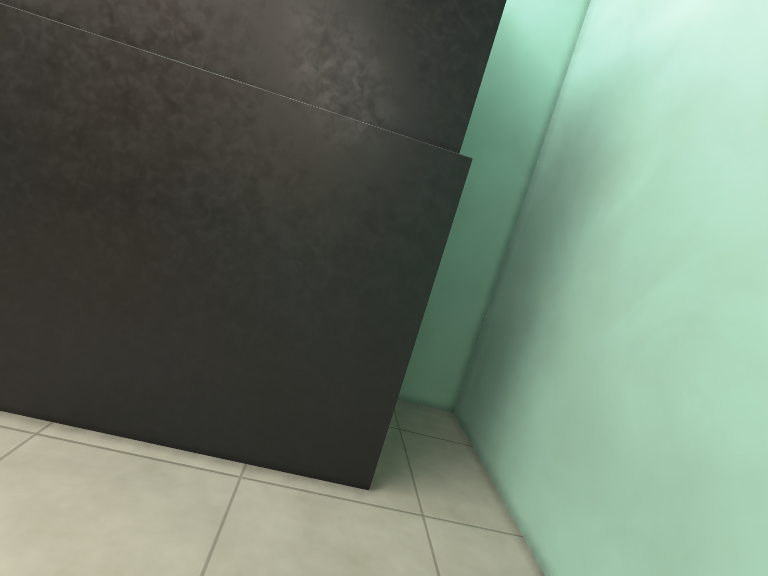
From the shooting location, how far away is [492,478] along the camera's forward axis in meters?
1.515

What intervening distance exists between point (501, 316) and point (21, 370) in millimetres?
1558

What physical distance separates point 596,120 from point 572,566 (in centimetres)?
132.3

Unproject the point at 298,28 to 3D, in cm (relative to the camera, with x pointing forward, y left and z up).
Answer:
(105.4, 20.3, 61.7)

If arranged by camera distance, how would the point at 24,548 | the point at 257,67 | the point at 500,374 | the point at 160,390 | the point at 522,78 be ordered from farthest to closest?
the point at 522,78 → the point at 500,374 → the point at 160,390 → the point at 257,67 → the point at 24,548

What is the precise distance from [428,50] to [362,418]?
96.3 cm

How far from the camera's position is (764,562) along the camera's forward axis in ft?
2.136

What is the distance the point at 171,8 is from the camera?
1023 mm

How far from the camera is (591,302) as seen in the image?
1238 millimetres

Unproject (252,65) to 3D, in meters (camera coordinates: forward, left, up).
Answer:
(1.058, 0.314, 0.531)

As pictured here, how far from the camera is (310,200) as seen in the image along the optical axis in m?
1.110

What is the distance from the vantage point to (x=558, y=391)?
127.6cm

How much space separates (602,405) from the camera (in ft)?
3.545

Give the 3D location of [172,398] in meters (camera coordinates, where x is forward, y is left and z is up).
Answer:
(1.158, 0.552, -0.289)

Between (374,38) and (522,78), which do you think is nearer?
(374,38)

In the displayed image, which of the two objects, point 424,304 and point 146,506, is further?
point 424,304

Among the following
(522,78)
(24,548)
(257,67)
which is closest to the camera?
(24,548)

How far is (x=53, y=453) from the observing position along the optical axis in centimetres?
103.1

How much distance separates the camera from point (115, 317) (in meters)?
1.112

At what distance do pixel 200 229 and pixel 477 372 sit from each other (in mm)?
1274

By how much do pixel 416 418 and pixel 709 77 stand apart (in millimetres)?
1459

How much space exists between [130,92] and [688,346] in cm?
133.6
